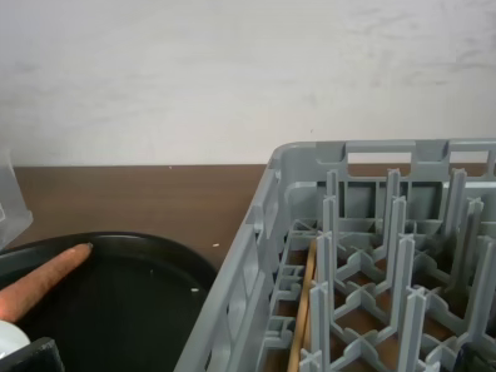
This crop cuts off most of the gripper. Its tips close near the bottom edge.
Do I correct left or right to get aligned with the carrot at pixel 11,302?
Left.
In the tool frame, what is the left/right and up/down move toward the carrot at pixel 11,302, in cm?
Left: 21.5 cm, down: 15.0 cm.
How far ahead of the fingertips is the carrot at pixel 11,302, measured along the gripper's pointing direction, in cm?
Approx. 22.0 cm.
